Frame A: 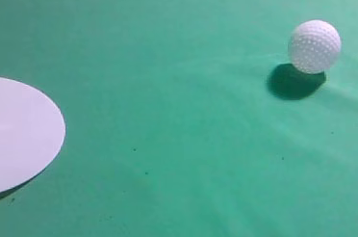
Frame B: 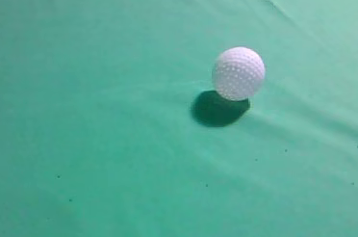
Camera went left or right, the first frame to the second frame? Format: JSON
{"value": "right"}
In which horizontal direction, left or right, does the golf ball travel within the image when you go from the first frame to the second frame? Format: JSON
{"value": "left"}
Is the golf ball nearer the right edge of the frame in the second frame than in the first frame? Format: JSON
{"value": "no"}
